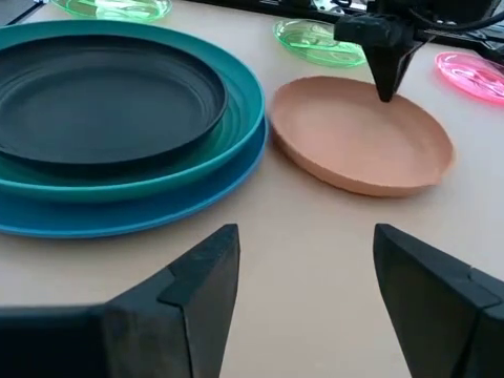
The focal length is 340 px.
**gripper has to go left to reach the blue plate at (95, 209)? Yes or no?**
Yes.

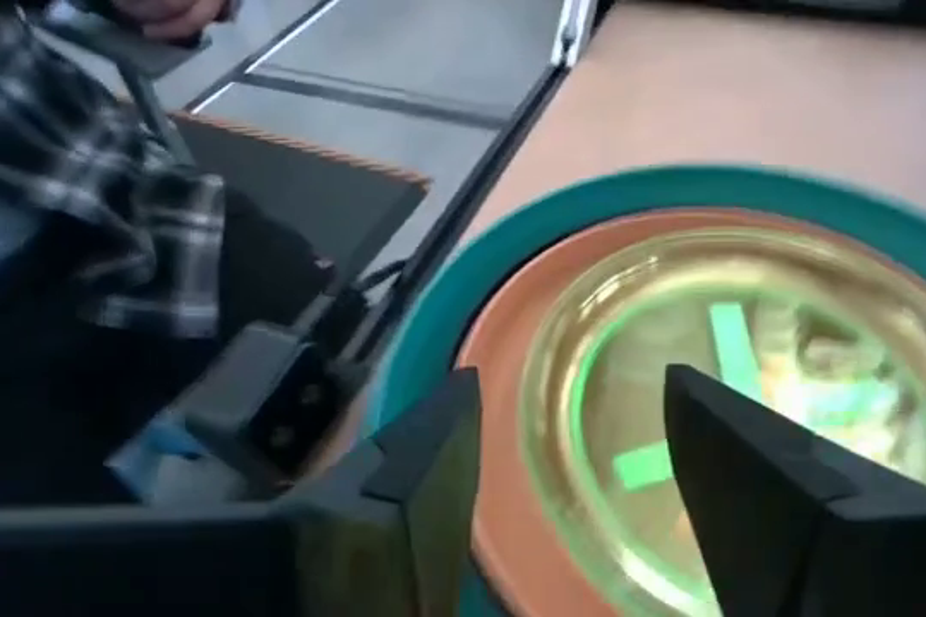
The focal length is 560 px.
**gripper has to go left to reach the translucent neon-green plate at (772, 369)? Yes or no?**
No.

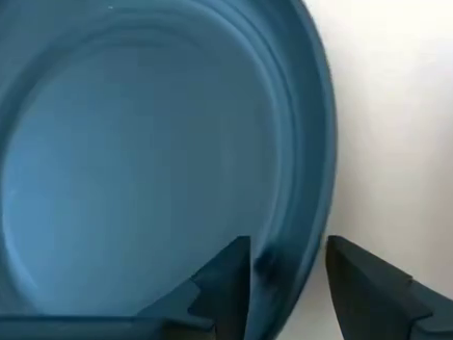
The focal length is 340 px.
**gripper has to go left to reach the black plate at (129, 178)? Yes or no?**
Yes.

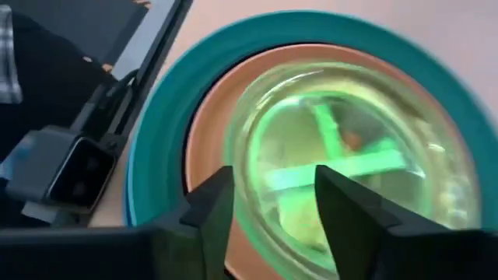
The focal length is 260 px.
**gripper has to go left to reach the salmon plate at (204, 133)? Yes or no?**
Yes.

